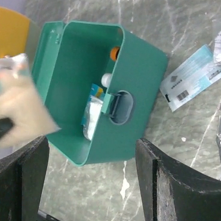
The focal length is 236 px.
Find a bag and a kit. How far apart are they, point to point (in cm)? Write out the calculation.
Bag: at (7, 100), depth ~ 26.2 cm
Kit: at (144, 68), depth ~ 35.9 cm
Offset in the image plane ~ 17.9 cm
Depth offset = 35.9 - 26.2 = 9.7 cm
Distance = sqrt(offset in the image plane**2 + depth offset**2) = sqrt(17.9**2 + 9.7**2) = 20.4 cm
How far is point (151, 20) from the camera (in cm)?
43.6
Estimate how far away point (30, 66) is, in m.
0.610
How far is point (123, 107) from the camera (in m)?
0.327
